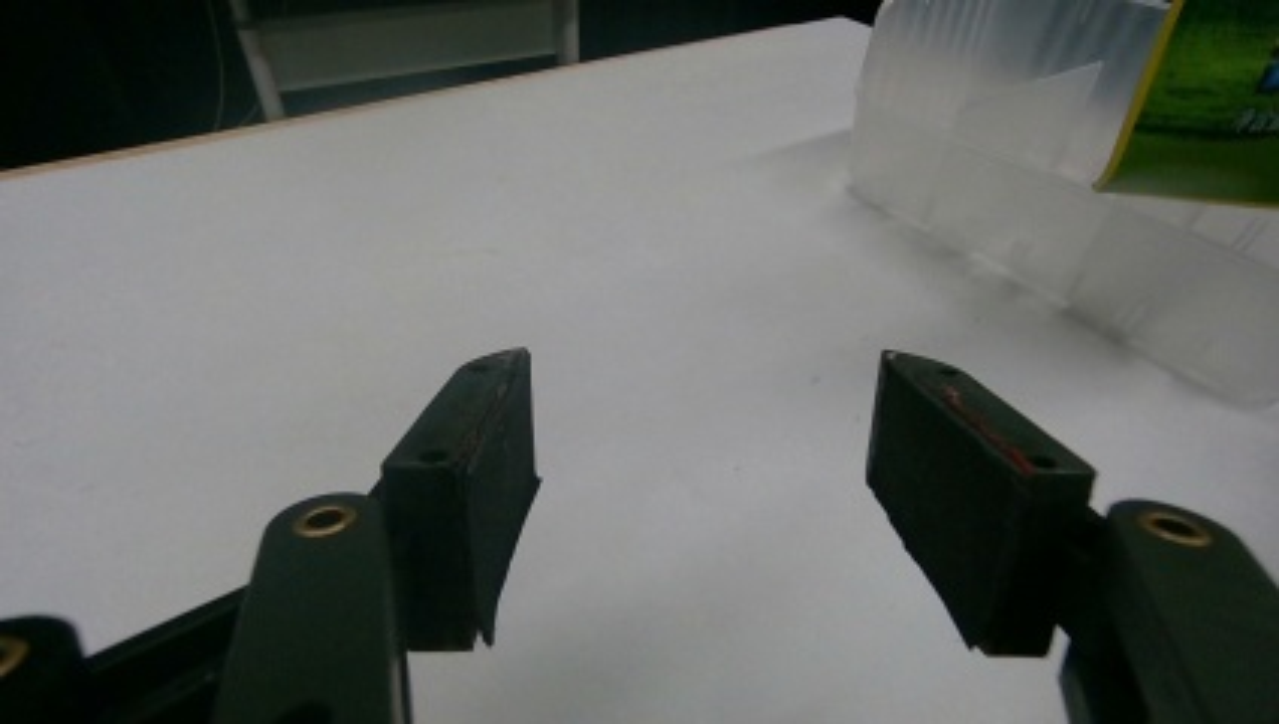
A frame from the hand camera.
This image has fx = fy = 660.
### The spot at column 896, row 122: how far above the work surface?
It's 4.8 cm up.

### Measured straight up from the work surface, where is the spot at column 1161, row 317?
Its height is 2.1 cm.

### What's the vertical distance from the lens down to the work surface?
It's 17.2 cm up.

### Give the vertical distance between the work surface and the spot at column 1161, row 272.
Its height is 3.7 cm.

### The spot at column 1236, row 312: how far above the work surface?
Its height is 3.6 cm.

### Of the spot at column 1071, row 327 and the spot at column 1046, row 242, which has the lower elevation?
It's the spot at column 1071, row 327.

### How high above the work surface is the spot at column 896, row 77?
It's 5.3 cm up.

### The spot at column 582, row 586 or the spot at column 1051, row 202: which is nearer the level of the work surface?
It's the spot at column 582, row 586.

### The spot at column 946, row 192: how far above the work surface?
It's 2.8 cm up.

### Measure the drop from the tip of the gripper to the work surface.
I'd estimate 8.9 cm.

